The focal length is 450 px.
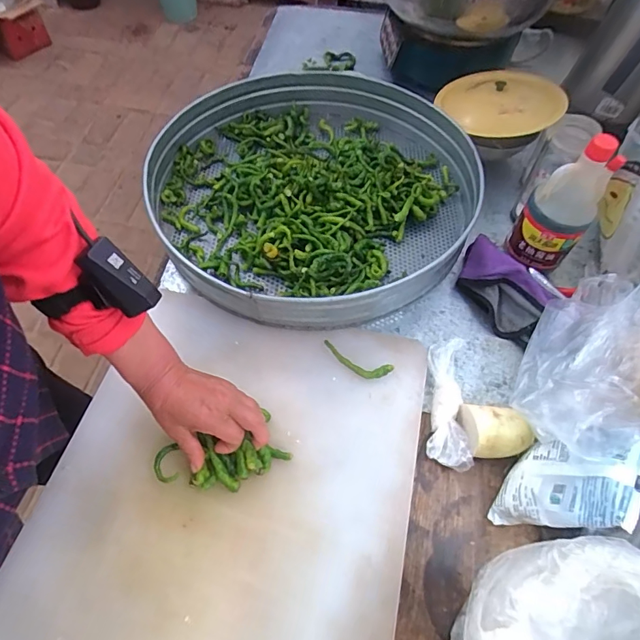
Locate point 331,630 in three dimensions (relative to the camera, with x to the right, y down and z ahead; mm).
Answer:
(11, 301, 432)

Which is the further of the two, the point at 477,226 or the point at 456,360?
the point at 477,226

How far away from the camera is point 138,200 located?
5.543 ft

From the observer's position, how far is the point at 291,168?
757 millimetres

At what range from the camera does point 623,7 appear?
730 millimetres

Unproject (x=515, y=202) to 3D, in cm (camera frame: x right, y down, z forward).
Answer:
(33.5, -20.1, 76.4)

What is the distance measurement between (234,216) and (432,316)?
1.124 feet

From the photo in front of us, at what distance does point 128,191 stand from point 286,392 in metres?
1.449

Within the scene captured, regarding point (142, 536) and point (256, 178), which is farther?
point (256, 178)

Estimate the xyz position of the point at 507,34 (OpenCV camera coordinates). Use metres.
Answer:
(0.342, -0.521, 0.815)

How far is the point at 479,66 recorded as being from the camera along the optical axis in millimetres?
848

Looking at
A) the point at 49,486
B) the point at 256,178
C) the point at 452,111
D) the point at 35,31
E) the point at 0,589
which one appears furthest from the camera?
the point at 35,31

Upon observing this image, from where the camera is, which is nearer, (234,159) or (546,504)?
(546,504)

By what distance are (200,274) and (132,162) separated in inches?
59.44

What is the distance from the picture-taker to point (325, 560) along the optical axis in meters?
0.464

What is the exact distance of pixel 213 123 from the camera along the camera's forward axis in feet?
2.561

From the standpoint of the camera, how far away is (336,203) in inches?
26.59

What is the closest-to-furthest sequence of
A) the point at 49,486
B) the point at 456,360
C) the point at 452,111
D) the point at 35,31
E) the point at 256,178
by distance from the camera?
the point at 49,486 < the point at 456,360 < the point at 256,178 < the point at 452,111 < the point at 35,31

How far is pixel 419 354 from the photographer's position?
57.9 centimetres

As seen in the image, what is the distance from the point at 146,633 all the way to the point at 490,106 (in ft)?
2.822

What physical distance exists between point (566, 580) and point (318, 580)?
0.238 m

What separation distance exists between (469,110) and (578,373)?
52.3 centimetres

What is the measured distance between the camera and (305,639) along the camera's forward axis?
0.430 meters
